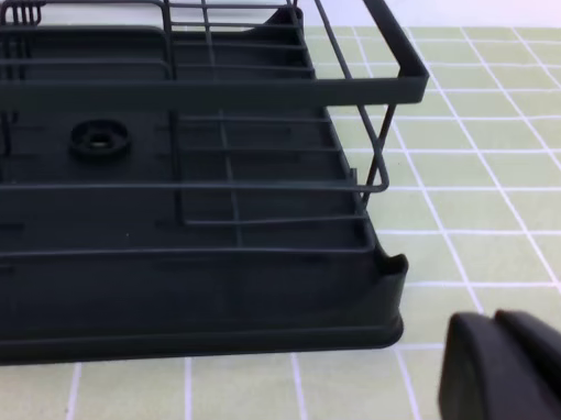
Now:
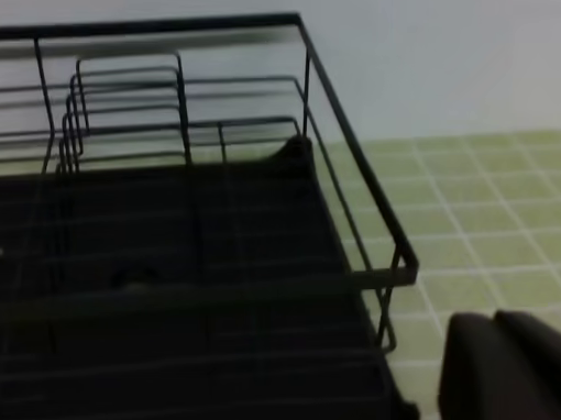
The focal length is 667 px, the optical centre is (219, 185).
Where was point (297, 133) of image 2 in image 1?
[288, 3]
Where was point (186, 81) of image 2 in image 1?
out of view
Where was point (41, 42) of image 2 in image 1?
out of view
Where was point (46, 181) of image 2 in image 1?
[4, 29]
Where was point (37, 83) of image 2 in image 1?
out of view
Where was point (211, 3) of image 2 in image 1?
out of view
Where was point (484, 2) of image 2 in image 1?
out of view
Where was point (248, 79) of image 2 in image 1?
out of view
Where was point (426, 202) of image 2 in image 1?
hidden
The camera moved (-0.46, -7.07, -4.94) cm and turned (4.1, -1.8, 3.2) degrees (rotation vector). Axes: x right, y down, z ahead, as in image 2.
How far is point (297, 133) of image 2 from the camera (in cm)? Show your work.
Match in image 1: (288, 3)
Lens distortion: small
With the camera's turn undone = (288, 3) rotated by (-4.1, 1.8, -3.2) degrees = (299, 49)
Parallax in y = 49 − 133 = -84 px
Pixels from centre = 49 − 185 = -136 px
Depth = (focal length × move down − pixels from centre × move ahead) / parallax = (667 × (-7.07) − (-136) × (-4.94)) / (-84) = (-4715.69 − 671.84) / (-84) = -5387.53 / (-84) = 64.1 cm
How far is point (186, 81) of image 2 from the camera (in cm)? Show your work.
Match in image 1: out of view, so can't triangulate
Depth ≈ 62.3 cm
